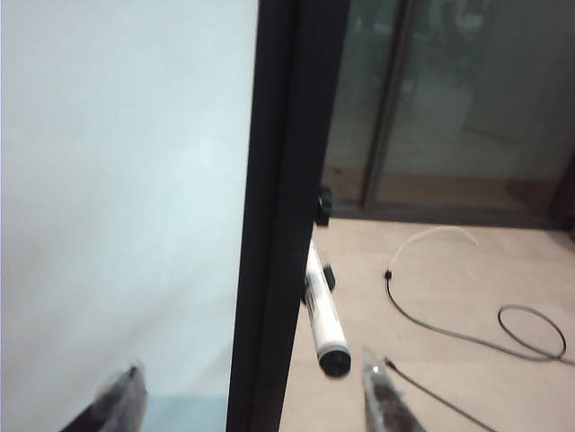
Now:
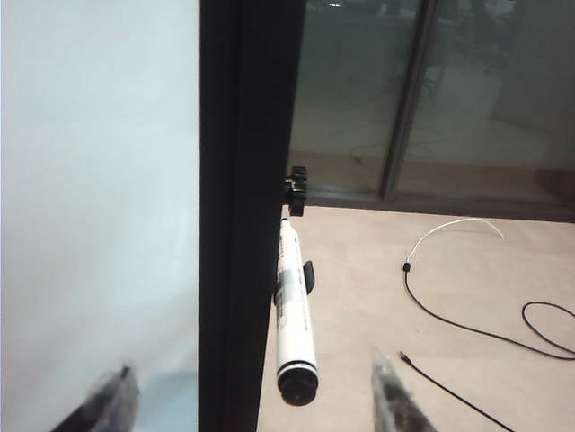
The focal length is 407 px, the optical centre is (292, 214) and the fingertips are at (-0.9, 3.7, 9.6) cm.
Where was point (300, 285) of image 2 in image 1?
[325, 284]
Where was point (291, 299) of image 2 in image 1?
[321, 294]
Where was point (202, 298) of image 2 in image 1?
[240, 300]
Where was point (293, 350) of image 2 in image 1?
[329, 335]
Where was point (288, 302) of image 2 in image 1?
[319, 297]
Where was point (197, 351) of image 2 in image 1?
[231, 347]
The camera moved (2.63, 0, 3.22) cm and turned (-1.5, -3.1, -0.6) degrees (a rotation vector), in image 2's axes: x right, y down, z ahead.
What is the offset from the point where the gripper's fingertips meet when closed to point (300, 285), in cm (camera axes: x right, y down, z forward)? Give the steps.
In image 1: (325, 284)
Lens distortion: small
Corrected for the turn = (325, 284) rotated by (1.5, 3.1, 0.6) degrees = (346, 274)
Parallax in x = 346 - 300 = 46 px
Pixels from centre = 346 - 292 = 54 px
Depth = (focal length · move right - pixels from centre · move ahead) / parallax = (407 · 2.63 - 54 · 3.22) / 46 = (1070.41 - 173.88) / 46 = 896.53 / 46 = 19.5 cm
Right of the camera = (x - centre x) · depth / focal length = (300 - 292) · 19.5 / 407 = 0.4 cm
Down from the camera = (y - centre y) · depth / focal length = (285 - 214) · 19.5 / 407 = 3.4 cm
From the fingertips = (right, down, depth) - fingertips = (0.4, 3.4, 19.5) - (-0.9, 3.7, 9.6) = (1.3, -0.3, 9.9) cm
Between the fingers? no
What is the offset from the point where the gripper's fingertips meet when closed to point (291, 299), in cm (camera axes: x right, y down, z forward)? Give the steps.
In image 1: (321, 294)
Lens distortion: small
Corrected for the turn = (321, 294) rotated by (1.5, 3.1, 0.6) degrees = (342, 284)
Parallax in x = 342 - 291 = 51 px
Pixels from centre = 342 - 292 = 50 px
Depth = (focal length · move right - pixels from centre · move ahead) / parallax = (407 · 2.63 - 50 · 3.22) / 51 = (1070.41 - 161) / 51 = 909.41 / 51 = 17.8 cm
Right of the camera = (x - centre x) · depth / focal length = (291 - 292) · 17.8 / 407 = 0.0 cm
Down from the camera = (y - centre y) · depth / focal length = (299 - 214) · 17.8 / 407 = 3.7 cm
From the fingertips = (right, down, depth) - fingertips = (0.0, 3.7, 17.8) - (-0.9, 3.7, 9.6) = (0.9, 0.0, 8.2) cm
Between the fingers? no
